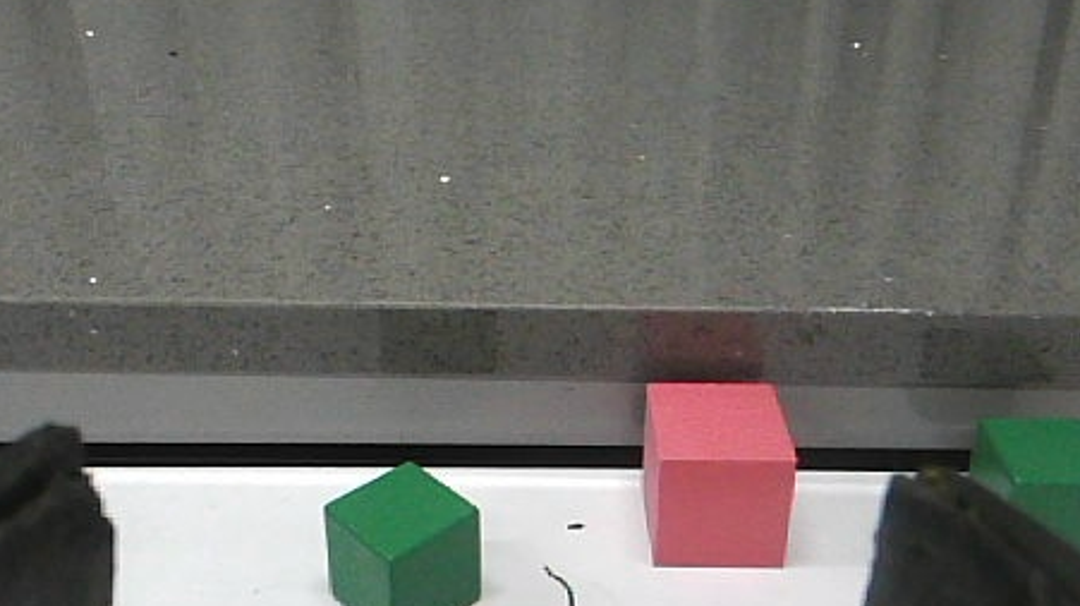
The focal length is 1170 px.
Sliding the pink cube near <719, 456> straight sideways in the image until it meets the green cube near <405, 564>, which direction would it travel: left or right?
left
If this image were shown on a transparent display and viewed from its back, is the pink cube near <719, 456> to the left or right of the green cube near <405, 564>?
left
